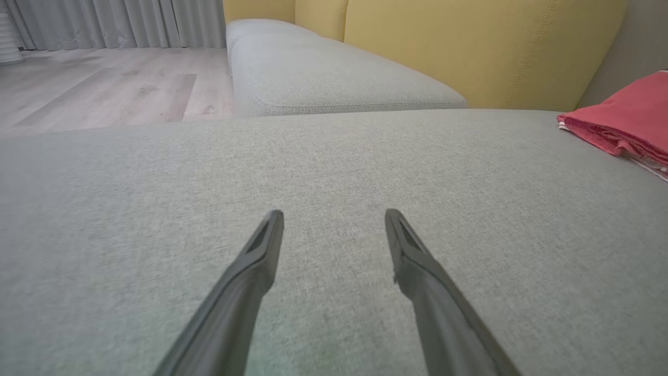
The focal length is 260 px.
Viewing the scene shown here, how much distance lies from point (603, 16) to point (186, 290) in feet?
3.03

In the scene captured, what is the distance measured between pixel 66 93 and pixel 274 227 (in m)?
2.14

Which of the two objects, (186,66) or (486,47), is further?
(186,66)

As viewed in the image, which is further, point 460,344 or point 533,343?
point 533,343

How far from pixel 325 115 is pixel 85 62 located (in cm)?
289.2

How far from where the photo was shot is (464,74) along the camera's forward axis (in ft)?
2.28

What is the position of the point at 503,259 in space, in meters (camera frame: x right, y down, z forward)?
(0.100, 0.036, 0.147)

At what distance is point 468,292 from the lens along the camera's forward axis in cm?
12.9

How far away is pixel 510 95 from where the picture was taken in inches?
23.93

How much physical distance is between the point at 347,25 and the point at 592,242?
1529 millimetres

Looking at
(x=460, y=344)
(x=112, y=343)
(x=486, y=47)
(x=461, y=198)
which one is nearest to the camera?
(x=460, y=344)

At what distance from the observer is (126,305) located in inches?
4.33

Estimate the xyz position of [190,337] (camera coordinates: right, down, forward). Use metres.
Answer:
(-0.031, 0.030, 0.054)

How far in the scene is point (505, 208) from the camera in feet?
0.60

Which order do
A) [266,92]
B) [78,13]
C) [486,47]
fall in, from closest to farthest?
[266,92], [486,47], [78,13]

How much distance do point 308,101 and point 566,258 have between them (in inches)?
17.98

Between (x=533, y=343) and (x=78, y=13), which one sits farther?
(x=78, y=13)

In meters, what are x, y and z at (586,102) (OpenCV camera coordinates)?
(0.699, -0.266, 0.668)

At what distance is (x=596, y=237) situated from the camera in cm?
16.8

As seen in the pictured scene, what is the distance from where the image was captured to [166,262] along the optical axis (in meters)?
0.13

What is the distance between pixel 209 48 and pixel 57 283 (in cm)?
349.1

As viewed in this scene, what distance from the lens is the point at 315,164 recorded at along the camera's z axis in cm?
21.1

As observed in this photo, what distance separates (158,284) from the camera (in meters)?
0.12
